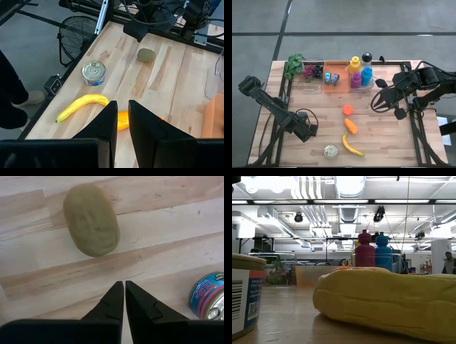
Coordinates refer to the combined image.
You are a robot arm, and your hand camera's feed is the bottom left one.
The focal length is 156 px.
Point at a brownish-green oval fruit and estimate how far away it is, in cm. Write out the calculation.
Position in the image: (91, 219)
Endpoints: (68, 228), (114, 211)
Apparent size = √((114 - 68)² + (228 - 211)²) = 49 px
Real size ≈ 4.6 cm
Distance from the camera = focal length · real size / apparent size = 156 · 4.6 / 49 = 14.6 cm
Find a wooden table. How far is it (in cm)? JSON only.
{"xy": [171, 214], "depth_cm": 18.8}
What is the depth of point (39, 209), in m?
0.168
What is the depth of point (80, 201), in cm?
13.0
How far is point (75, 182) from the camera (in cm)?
16.2
